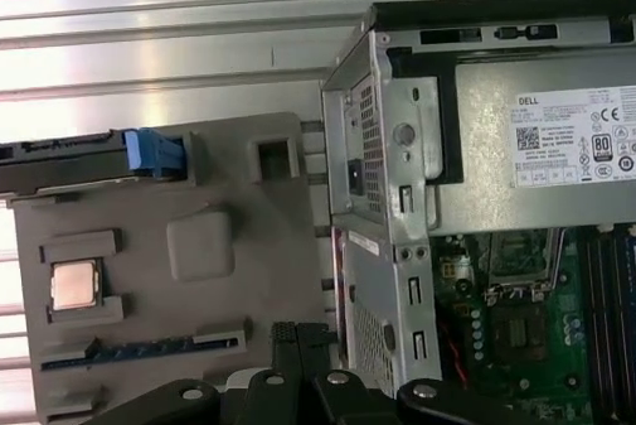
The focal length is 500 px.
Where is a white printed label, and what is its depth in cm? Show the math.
Position in the image: (583, 135)
Opposite edges: (589, 90), (595, 182)
Size in the image = sqrt((595 - 589)**2 + (182 - 90)**2) = 92 px
Real size ~ 4.1 cm
Depth = focal length * real size / size in the image = 500 * 4.1 / 92 = 22.3 cm
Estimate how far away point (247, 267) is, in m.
0.369
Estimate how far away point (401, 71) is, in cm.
21.2
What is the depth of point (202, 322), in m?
0.365
